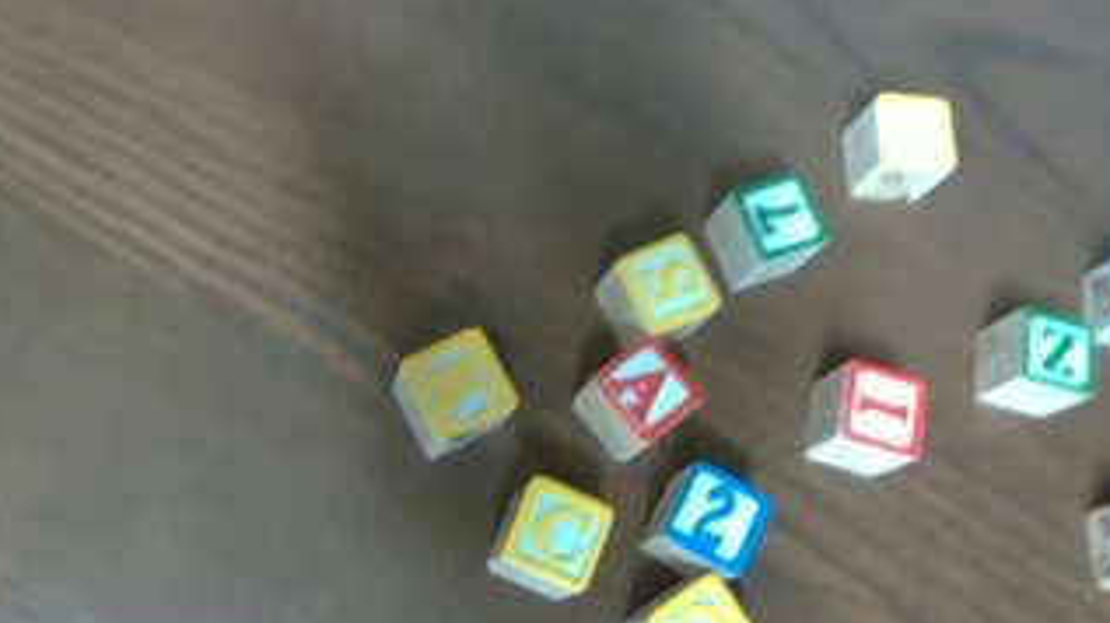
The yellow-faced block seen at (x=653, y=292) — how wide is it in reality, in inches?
roughly 1.5in
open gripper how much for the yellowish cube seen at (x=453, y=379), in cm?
roughly 3.6cm
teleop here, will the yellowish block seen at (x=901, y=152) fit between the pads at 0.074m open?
yes
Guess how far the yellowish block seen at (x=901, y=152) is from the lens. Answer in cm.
roughly 43.6cm
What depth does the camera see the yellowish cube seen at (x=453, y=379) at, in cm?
roughly 37.6cm
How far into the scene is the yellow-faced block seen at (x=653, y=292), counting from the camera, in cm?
roughly 39.9cm
